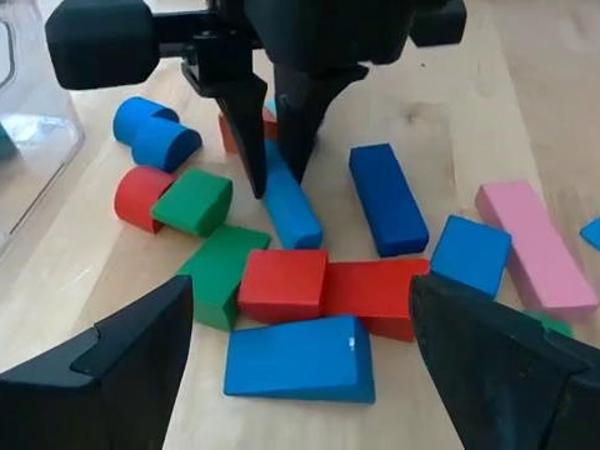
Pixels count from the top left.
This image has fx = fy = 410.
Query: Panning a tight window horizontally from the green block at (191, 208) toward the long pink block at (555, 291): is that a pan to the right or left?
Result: right
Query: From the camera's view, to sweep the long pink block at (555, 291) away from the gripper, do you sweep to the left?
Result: no
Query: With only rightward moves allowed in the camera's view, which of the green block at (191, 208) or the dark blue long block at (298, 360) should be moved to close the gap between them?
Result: the green block
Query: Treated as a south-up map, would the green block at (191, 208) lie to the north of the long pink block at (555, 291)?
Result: no
